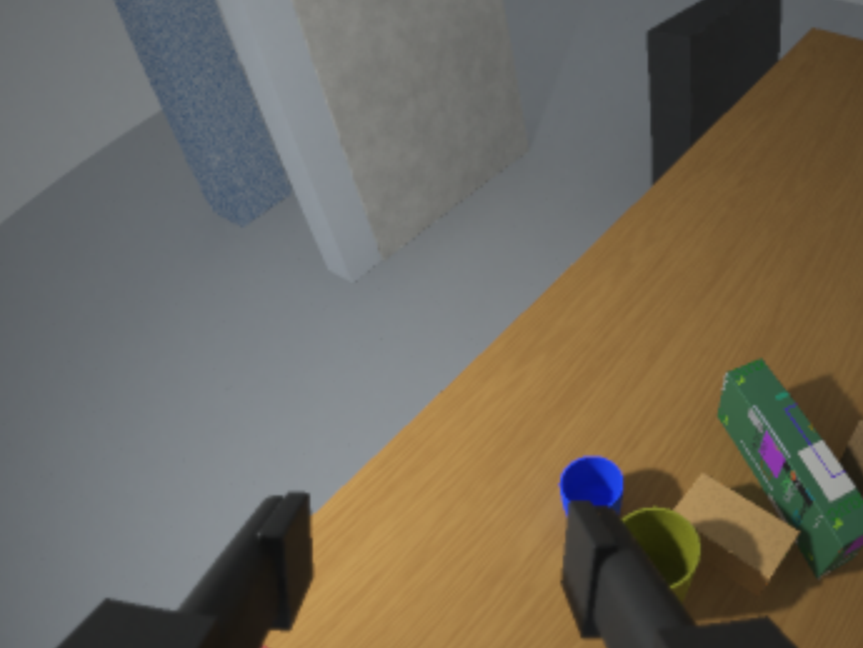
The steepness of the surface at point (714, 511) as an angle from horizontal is 0 deg.
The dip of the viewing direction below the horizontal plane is 42 deg.
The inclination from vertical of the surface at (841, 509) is 90 deg.
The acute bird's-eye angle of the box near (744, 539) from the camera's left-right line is 49 deg.
